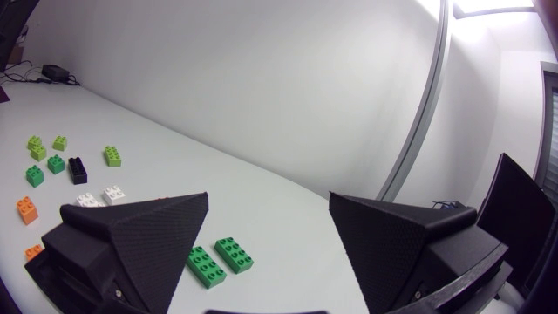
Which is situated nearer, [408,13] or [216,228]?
[216,228]

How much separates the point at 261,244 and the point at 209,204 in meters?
0.14

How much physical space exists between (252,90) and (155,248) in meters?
0.73

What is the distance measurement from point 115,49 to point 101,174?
0.74m

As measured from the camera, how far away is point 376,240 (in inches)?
2.61

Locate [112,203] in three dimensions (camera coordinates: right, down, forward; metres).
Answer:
(-0.260, 0.093, 0.239)

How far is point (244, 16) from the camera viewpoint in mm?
660

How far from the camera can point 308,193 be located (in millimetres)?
741

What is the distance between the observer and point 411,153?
1.917 ft

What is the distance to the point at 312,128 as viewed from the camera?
0.80m

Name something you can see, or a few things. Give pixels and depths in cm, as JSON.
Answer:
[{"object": "green bricks", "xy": [234, 254], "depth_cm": 27.0}]

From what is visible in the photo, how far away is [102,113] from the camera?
0.53m

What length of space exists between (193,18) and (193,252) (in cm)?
81.8

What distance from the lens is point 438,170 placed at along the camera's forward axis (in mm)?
851

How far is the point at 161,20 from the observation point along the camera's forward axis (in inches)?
24.85

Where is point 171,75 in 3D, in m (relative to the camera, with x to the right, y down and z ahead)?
(-0.410, -0.293, 0.702)

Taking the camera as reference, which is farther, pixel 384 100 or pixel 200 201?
pixel 384 100
